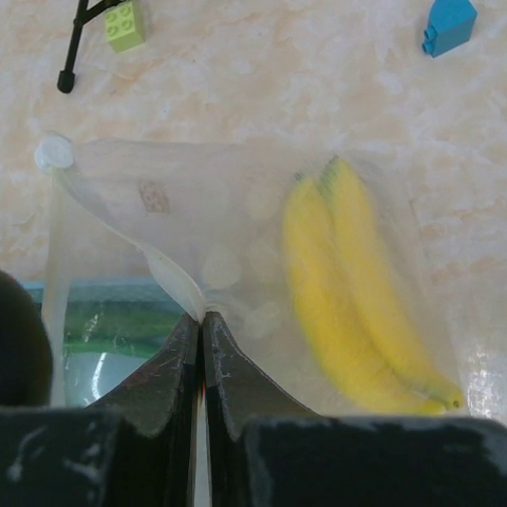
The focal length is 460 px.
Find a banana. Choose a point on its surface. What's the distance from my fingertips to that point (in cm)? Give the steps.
Where the fingertips would meet: at (202, 319), depth ≈ 14.9 cm
Banana: at (358, 243), depth ≈ 33.4 cm
Ahead = object depth - fingertip depth = 33.4 - 14.9 = 18.5 cm
Right of the fingertips ≈ 10.9 cm
Down from the fingertips ≈ -3.0 cm
Straight-line distance = sqrt(ahead^2 + right^2 + down^2) = sqrt(18.5^2 + 10.9^2 + (-3.0)^2) = 21.7 cm
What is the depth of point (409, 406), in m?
0.303
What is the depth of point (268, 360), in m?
0.350
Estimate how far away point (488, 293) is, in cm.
31.8
